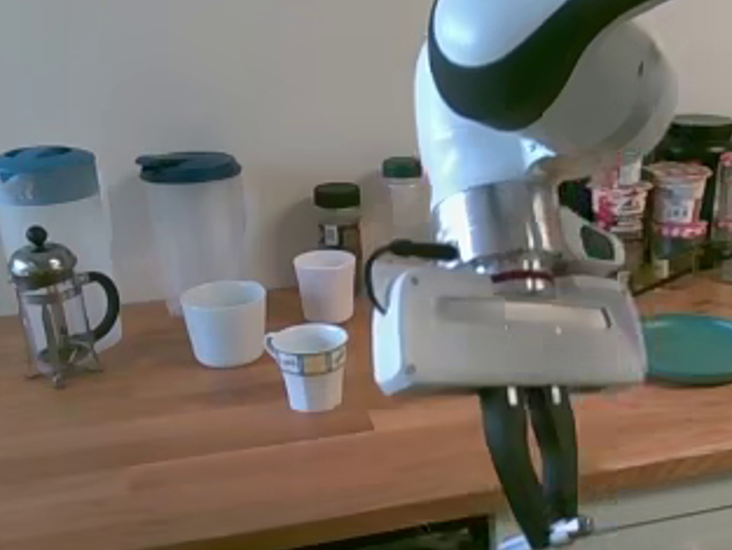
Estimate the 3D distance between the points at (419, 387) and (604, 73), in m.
0.210
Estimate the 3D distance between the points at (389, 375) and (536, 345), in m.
0.104
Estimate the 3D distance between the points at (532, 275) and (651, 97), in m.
0.130
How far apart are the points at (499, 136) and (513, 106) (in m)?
0.102
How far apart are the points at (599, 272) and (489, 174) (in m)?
0.103
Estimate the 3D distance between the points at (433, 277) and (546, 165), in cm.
10.8
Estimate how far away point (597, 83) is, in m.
0.521
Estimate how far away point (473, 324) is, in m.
0.577
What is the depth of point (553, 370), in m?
0.601
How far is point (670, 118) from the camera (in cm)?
58.8
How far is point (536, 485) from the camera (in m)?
0.577
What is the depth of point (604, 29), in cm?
48.4
